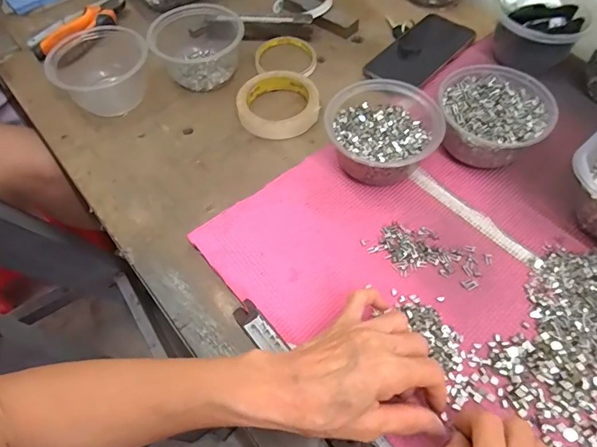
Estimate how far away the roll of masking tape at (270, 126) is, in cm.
53.1
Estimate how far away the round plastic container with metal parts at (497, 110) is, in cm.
47.1
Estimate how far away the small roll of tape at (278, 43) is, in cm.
59.4
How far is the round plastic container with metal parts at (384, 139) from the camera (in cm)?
46.2
